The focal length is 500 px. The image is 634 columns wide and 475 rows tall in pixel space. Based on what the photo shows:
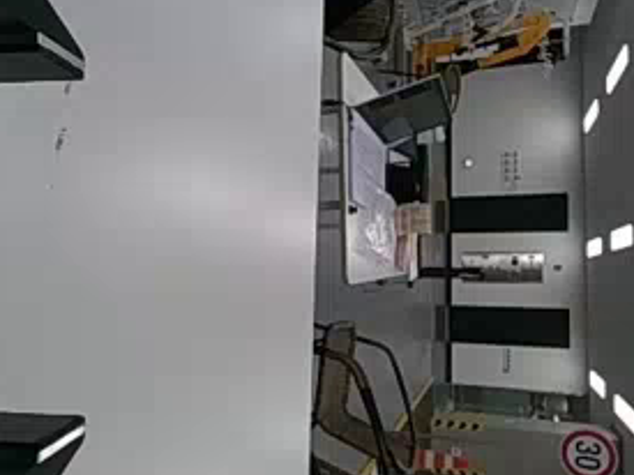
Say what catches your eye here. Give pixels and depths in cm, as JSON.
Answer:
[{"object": "open laptop", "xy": [413, 109], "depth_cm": 137.0}, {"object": "smaller desk", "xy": [353, 247], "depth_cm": 130.7}, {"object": "big white table", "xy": [169, 270], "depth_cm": 41.7}, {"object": "round red-rimmed sign", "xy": [589, 455], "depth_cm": 419.0}, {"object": "chair", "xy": [342, 404], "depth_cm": 208.6}]

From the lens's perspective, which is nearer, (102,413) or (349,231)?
(102,413)

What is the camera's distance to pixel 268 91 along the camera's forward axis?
0.600m

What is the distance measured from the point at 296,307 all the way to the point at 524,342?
961.7 centimetres

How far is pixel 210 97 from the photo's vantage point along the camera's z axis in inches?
19.10

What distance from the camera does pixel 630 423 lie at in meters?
6.293

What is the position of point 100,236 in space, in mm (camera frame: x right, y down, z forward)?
(-151, -1, 348)

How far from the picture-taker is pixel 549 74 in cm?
884.6

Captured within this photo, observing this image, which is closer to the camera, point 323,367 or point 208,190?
point 208,190

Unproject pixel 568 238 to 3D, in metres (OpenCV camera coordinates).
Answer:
(4.499, 0.020, 8.918)

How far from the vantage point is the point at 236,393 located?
0.512 meters

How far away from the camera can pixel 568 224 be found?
8904 mm

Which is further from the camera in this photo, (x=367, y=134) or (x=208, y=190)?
(x=367, y=134)

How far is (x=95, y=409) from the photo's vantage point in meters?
0.337

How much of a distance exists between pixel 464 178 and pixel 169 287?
9.562 meters

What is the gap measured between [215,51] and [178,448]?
369mm

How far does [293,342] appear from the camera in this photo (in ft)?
2.127

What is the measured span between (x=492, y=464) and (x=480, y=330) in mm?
2743
